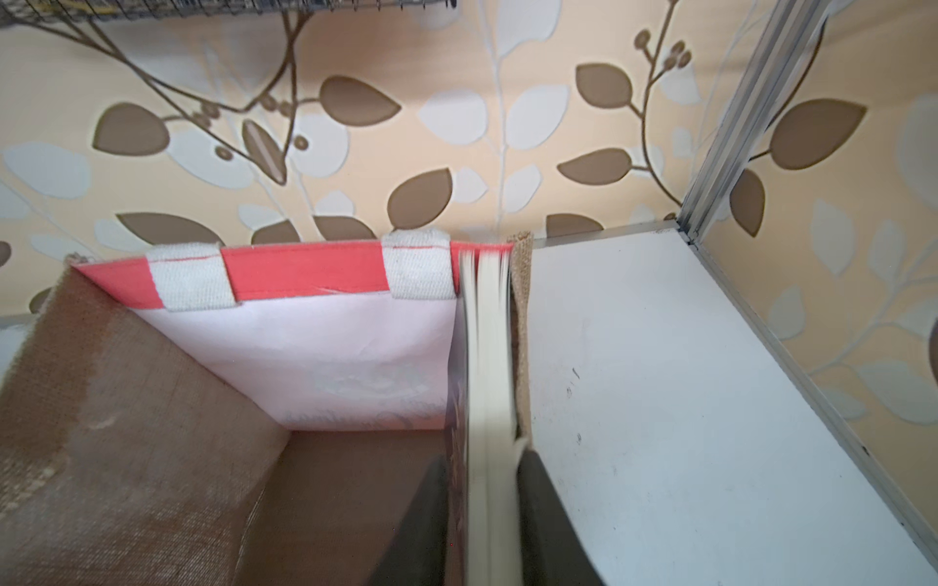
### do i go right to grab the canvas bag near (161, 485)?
No.

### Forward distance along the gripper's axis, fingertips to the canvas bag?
0.063 m.

